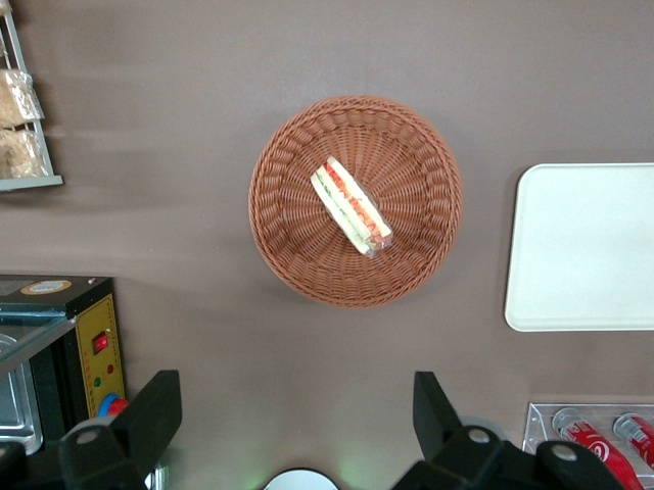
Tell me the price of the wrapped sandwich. Can't tell from the photo
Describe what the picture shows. A gripper's view looks down on a grey surface with a wrapped sandwich in a round wicker basket, a white tray, red cans in a clear container, a small oven-like appliance and a rack of packaged food.
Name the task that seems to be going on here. Handling or serving packaged food
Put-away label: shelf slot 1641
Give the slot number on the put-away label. Slot 1641
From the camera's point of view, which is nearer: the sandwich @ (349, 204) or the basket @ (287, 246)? The sandwich.
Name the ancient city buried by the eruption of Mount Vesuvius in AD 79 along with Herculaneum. Pompeii
